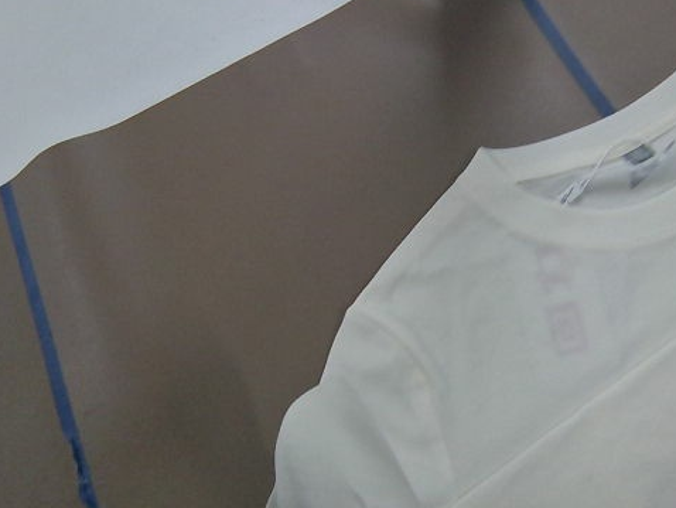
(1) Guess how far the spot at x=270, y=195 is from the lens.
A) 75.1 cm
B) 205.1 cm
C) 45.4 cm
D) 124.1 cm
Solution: C) 45.4 cm
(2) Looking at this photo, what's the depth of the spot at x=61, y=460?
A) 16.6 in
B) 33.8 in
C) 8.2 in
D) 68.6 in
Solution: A) 16.6 in
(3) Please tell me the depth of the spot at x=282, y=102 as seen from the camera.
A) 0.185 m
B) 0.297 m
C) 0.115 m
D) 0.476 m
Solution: D) 0.476 m
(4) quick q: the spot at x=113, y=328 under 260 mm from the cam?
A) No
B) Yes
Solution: A) No
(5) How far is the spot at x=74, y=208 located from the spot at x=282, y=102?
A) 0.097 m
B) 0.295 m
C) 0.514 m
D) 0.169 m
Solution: D) 0.169 m
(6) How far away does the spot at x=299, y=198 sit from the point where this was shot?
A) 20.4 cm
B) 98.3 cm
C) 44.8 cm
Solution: C) 44.8 cm
